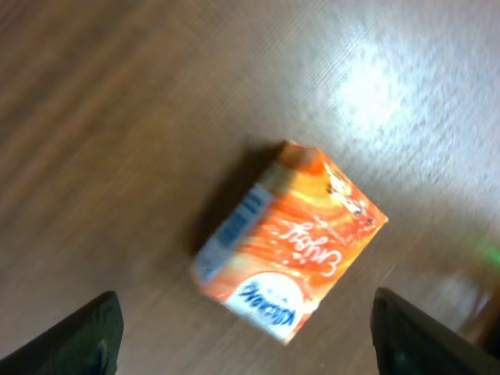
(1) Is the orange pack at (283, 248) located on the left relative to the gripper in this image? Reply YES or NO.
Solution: NO
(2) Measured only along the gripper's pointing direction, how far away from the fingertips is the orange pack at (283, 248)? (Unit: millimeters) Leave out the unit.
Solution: 40
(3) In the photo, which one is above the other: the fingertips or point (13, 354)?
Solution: the fingertips
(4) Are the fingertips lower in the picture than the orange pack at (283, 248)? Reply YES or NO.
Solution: YES
